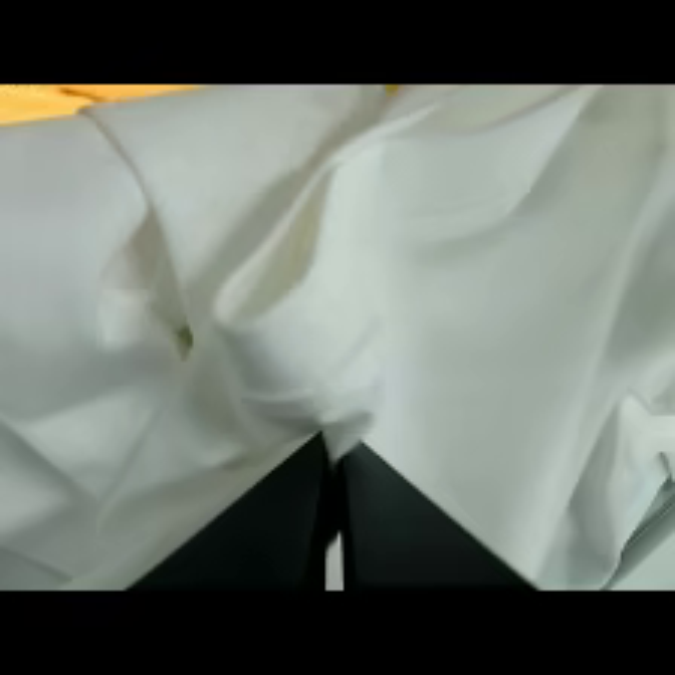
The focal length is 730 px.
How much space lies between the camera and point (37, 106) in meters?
0.152

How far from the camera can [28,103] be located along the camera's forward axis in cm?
15.0
